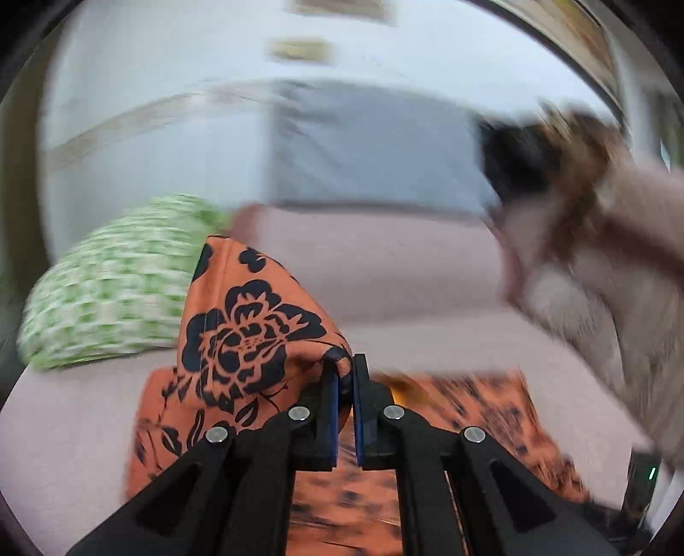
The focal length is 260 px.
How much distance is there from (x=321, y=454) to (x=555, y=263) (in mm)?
843

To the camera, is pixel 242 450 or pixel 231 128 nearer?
pixel 242 450

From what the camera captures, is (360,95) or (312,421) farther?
(360,95)

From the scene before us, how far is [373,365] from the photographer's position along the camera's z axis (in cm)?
41.1

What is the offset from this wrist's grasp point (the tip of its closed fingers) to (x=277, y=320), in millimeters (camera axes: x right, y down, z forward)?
(-29, -22, -11)

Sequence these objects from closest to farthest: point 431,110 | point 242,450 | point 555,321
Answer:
point 242,450 → point 555,321 → point 431,110

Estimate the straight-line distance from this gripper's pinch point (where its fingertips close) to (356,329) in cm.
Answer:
38.2

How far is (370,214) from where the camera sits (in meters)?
0.584

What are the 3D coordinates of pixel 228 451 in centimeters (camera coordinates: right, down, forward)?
(-3.1, 4.4, 5.8)

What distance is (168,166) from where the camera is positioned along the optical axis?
602mm

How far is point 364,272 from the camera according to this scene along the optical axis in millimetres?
542

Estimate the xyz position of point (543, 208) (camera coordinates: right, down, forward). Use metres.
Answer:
(0.631, -0.262, 0.606)

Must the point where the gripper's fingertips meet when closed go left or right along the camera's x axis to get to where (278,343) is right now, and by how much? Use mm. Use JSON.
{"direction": "left", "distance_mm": 27}

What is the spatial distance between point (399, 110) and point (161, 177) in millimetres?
724

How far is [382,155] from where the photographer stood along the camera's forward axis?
0.590 metres

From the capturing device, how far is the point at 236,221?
1.810ft

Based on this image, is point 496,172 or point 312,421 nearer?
point 312,421

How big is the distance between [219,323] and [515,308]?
2.330ft

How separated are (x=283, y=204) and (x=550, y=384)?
27.50 inches

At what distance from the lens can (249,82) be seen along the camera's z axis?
539mm

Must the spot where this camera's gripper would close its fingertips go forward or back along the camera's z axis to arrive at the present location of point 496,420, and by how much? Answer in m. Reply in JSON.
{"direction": "forward", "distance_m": 0.160}

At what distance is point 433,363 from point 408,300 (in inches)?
7.45

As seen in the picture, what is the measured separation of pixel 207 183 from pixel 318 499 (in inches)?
30.90

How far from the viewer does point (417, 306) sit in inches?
22.84

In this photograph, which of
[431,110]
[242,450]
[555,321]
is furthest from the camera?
[431,110]

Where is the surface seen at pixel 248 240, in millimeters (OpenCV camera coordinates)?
(-191, -108, 517)

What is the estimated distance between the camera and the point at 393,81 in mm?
574
